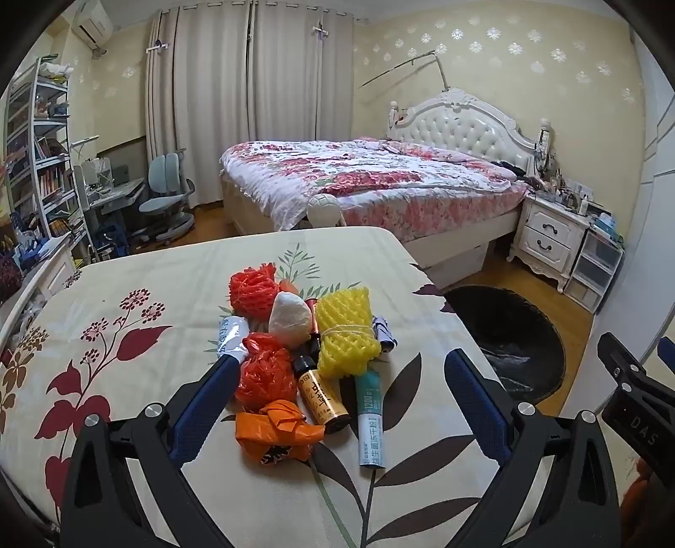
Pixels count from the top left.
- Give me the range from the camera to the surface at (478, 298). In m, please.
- ~0.465m.
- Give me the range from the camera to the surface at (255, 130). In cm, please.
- ~240.7cm.
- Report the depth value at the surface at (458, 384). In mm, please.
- ~94mm.
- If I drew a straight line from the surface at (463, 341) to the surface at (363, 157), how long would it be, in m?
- ~1.282m.
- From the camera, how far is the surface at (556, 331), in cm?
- ~34.4cm.
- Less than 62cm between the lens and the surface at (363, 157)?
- No.
